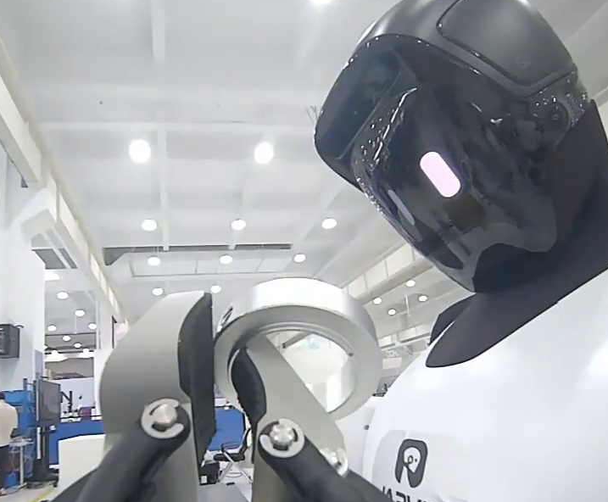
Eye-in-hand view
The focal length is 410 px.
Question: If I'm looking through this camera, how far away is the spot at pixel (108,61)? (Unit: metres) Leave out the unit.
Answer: 4.158

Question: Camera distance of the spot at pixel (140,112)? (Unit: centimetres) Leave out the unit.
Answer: 475.6

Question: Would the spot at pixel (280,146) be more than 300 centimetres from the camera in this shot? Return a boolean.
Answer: true

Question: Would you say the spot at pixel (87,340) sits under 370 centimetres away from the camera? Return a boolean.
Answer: false

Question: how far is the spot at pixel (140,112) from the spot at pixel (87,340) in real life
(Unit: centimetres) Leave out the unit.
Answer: 459.2

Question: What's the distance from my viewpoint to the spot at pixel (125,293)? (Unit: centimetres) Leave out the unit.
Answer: 779.1

